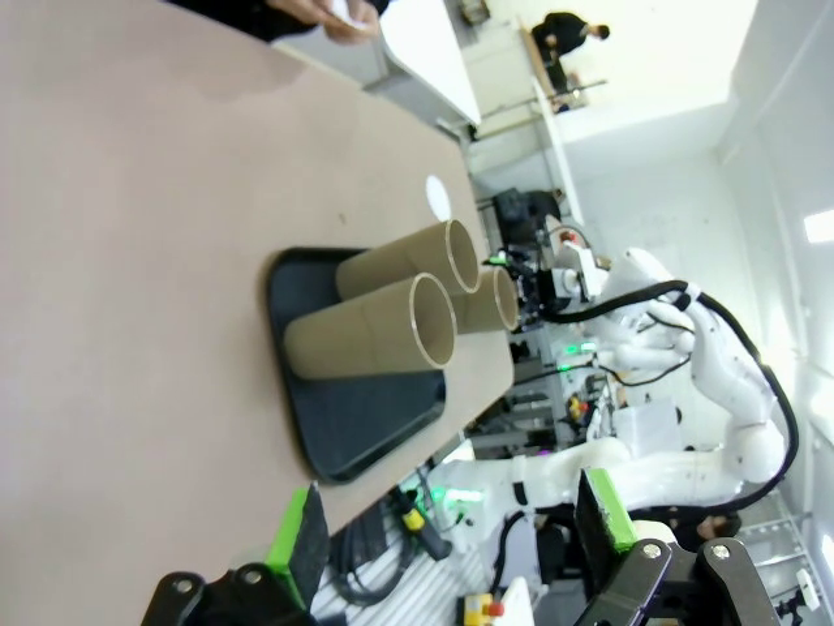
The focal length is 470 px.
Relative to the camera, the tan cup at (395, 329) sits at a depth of 39 centimeters.
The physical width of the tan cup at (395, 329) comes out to 7 centimeters.
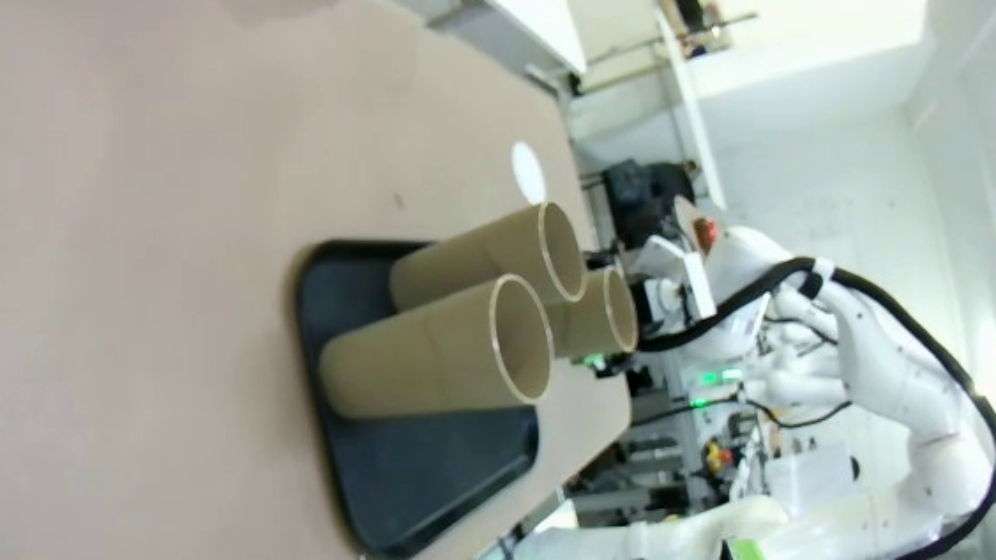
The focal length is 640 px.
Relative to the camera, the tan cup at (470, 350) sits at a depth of 39 centimeters.
